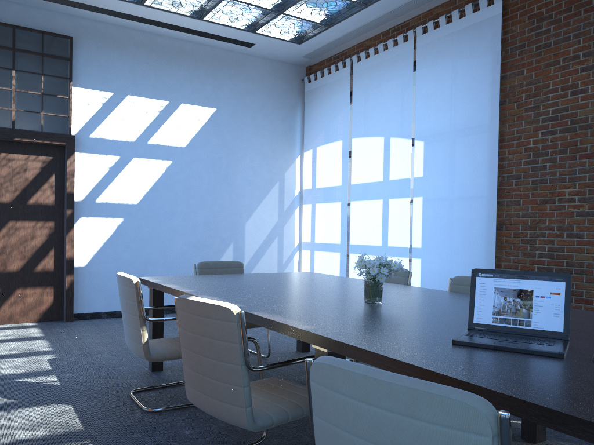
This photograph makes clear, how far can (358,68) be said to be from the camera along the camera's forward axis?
731 centimetres

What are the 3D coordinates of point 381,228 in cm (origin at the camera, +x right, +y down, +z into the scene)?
(114, -19, 688)

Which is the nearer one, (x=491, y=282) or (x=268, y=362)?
(x=491, y=282)

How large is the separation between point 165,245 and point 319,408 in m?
6.42

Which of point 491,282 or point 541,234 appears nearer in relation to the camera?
point 491,282

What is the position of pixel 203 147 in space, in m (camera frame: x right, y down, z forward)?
(-1.40, -1.43, 7.71)

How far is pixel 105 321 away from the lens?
682 cm

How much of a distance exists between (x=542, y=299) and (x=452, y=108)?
424 cm

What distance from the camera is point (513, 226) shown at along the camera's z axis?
529 cm

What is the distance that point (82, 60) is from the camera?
6.77 metres

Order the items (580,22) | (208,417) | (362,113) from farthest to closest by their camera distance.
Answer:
(362,113)
(580,22)
(208,417)

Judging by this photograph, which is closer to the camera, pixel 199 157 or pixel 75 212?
pixel 75 212

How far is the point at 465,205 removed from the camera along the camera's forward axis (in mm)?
5714

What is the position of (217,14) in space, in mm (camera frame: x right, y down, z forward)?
(-1018, -2944, 6607)

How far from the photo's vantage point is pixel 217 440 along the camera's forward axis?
302cm

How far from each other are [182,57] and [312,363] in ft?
23.1

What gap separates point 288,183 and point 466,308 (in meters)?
5.81

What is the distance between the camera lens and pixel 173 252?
7503mm

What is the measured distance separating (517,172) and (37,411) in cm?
475

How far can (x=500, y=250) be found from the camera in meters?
5.41

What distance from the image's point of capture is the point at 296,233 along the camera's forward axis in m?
8.62

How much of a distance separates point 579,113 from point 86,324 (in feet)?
19.7

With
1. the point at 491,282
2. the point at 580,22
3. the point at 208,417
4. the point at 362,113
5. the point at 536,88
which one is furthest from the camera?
the point at 362,113
